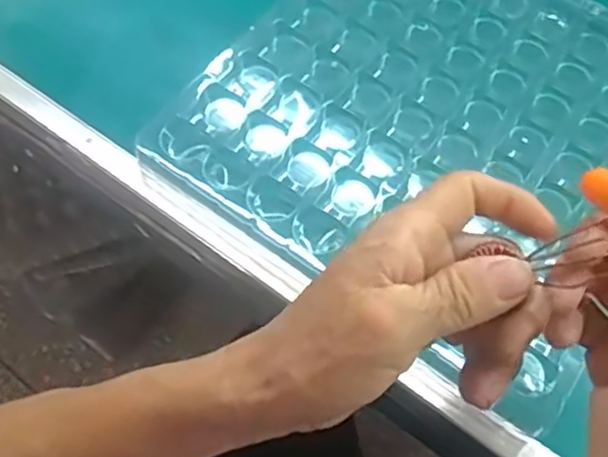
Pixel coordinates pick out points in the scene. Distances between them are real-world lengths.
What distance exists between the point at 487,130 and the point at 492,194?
0.567 ft

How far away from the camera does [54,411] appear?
0.976 feet

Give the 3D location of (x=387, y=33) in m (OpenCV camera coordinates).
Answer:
(0.058, -0.137, 0.463)

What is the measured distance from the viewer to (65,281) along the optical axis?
91.0 cm

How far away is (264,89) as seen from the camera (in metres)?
0.438

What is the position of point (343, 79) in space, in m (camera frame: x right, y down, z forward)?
(0.026, -0.098, 0.441)

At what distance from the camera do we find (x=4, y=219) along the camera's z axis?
2.775 feet

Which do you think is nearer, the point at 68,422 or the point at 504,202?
the point at 504,202

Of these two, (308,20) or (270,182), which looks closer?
(270,182)

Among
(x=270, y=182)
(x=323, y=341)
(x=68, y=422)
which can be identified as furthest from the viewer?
(x=270, y=182)

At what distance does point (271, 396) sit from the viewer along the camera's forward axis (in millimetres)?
257

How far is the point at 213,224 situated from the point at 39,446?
174mm

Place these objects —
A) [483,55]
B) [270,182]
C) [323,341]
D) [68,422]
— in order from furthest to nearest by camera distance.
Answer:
1. [483,55]
2. [270,182]
3. [68,422]
4. [323,341]

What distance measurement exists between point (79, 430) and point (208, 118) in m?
0.207

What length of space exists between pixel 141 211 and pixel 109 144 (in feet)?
0.156

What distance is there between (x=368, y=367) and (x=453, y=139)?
22.5 centimetres

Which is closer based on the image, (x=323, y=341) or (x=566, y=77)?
(x=323, y=341)

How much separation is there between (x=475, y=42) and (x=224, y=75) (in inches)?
6.90

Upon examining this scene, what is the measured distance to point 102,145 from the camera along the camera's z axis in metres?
0.436

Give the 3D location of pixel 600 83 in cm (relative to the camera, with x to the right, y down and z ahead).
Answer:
(20.4, -9.9, 44.7)

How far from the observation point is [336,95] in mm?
433

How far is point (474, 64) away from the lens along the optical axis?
45.1 centimetres

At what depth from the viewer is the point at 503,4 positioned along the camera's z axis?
0.476 m
